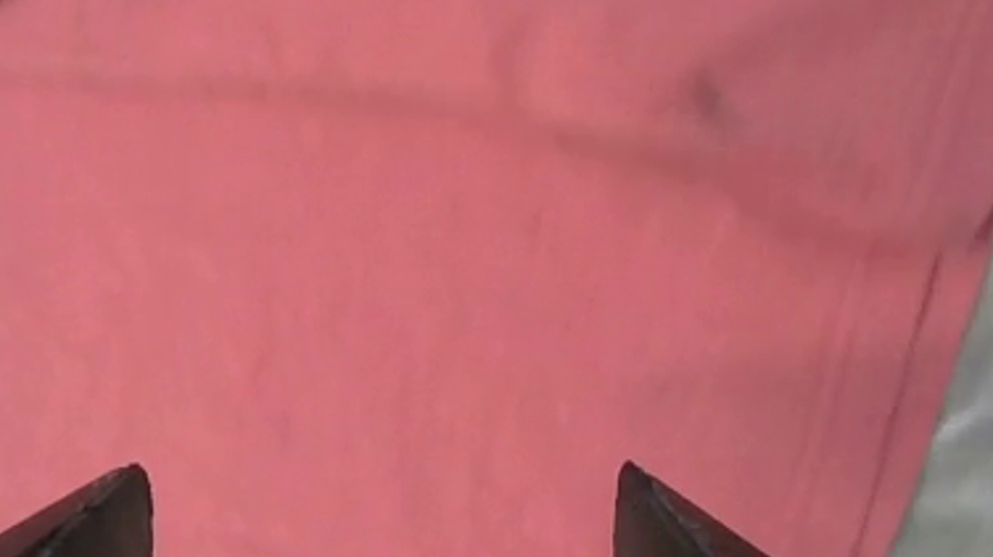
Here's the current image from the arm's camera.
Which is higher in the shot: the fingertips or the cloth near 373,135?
The cloth near 373,135 is higher in the shot.
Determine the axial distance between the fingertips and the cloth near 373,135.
Close to 170 mm.
